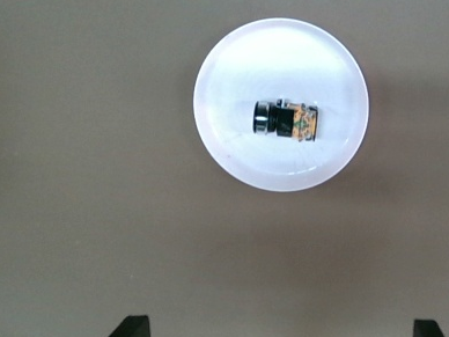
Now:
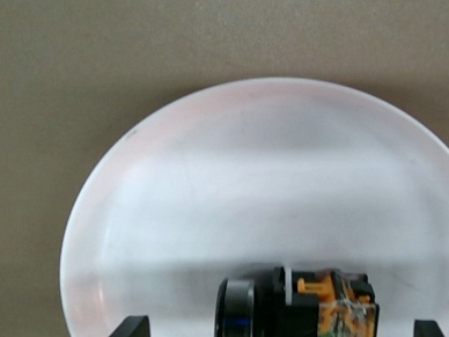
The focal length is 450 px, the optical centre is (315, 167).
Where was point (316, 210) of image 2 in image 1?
[296, 76]
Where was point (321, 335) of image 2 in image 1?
[294, 122]
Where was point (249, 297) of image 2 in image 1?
[267, 108]
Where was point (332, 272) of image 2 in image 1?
[302, 103]
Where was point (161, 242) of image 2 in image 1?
[231, 87]
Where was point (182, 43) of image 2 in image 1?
[244, 3]
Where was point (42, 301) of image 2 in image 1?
[179, 112]
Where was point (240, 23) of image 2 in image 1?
out of view
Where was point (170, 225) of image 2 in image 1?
[236, 79]
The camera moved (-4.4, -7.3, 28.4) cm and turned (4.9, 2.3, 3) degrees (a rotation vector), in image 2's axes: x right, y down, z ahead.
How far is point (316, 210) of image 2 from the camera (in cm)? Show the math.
In image 1: (296, 76)
Lens distortion: small
Corrected for the turn = (296, 76) rotated by (-4.9, -2.3, -3) degrees = (275, 117)
Shift in y = 117 - 210 = -93 px
Pixels from centre = 117 - 167 = -50 px
Depth = (focal length × move down - pixels from centre × move ahead) / shift = (450 × (-7.3) - (-50) × 28.4) / (-93) = (-3285 - (-1420)) / (-93) = -1865 / (-93) = 20.1 cm
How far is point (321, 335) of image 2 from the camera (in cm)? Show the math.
In image 1: (294, 122)
Lens distortion: small
Corrected for the turn = (294, 122) rotated by (-4.9, -2.3, -3) degrees = (275, 162)
Shift in y = 162 - 335 = -173 px
Pixels from centre = 162 - 167 = -5 px
Depth = (focal length × move down - pixels from centre × move ahead) / shift = (450 × (-7.3) - (-5) × 28.4) / (-173) = (-3285 - (-142)) / (-173) = -3143 / (-173) = 18.2 cm
